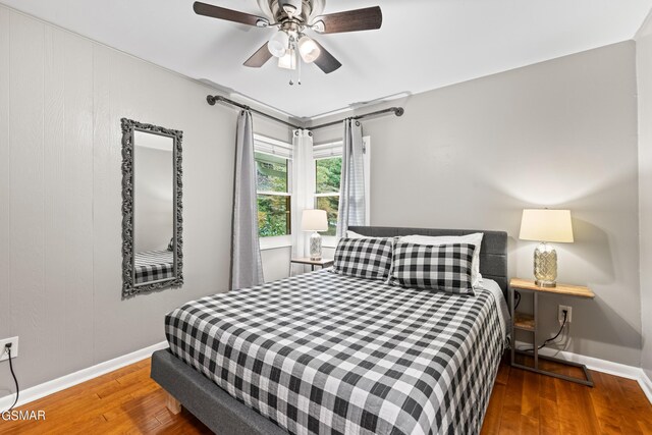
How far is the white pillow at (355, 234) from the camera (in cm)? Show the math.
Endpoints: (346, 231), (367, 237)
True size: about 24.0 cm
Apparent size = sqrt((367 - 346)^2 + (237 - 231)^2) = 22 px
Focal length: about 300 px
Depth = focal length * true size / apparent size = 300 * 24.0 / 22 = 327.3 cm
